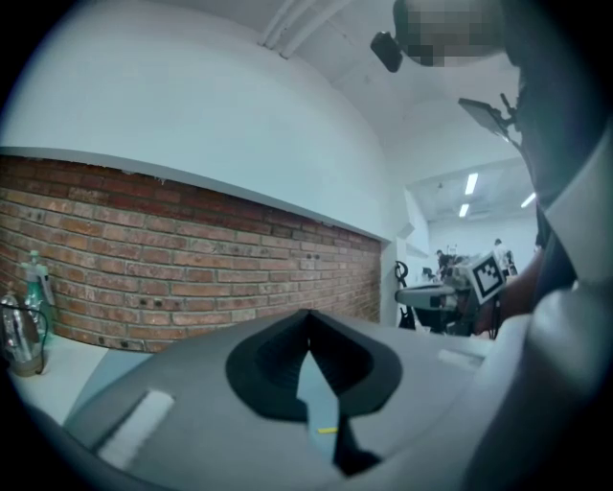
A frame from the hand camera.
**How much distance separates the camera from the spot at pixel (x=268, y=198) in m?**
0.573

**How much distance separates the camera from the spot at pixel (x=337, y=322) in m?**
0.077

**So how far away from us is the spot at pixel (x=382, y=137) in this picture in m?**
1.774

